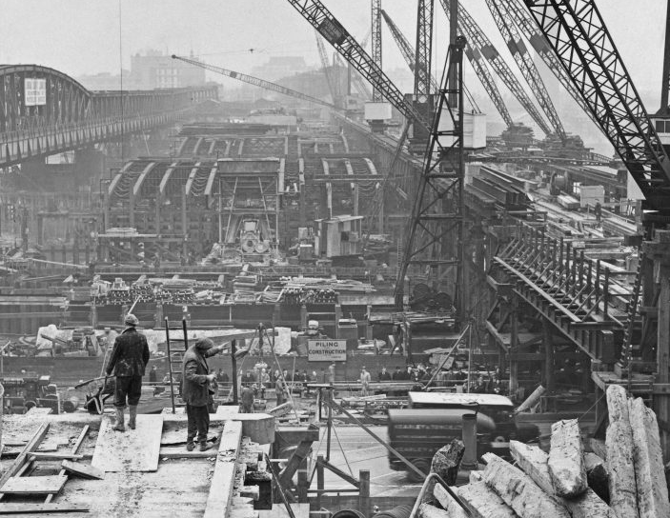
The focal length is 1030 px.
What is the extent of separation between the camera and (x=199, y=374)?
461 inches

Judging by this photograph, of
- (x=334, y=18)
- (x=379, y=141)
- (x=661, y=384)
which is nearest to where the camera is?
(x=661, y=384)

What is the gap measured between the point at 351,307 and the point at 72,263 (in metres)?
17.8

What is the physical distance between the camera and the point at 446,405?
22.3 meters

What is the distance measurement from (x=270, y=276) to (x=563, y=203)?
12.5 m

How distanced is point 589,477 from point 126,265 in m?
39.5

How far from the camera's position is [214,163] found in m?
65.1

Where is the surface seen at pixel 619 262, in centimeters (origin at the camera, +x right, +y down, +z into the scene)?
(836, 9, 3086)

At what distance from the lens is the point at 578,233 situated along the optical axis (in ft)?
110

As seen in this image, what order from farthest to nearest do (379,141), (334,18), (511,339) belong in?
(379,141)
(334,18)
(511,339)

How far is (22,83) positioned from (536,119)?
3374cm

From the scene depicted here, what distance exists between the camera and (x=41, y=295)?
40.7m

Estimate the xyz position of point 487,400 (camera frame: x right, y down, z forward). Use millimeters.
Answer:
(3311, 3075, 22759)

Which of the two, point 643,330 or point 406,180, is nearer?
point 643,330

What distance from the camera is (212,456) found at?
11.8 metres

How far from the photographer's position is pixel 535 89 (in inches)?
2581

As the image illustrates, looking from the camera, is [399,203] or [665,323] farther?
[399,203]

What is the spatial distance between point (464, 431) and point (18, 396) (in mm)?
11729

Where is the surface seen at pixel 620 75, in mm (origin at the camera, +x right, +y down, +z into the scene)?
(6610, -4252, 24053)

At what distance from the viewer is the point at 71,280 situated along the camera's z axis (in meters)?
43.5

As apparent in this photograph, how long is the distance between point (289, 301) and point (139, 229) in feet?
62.6

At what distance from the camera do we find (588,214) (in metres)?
40.4

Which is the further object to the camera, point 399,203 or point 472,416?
point 399,203
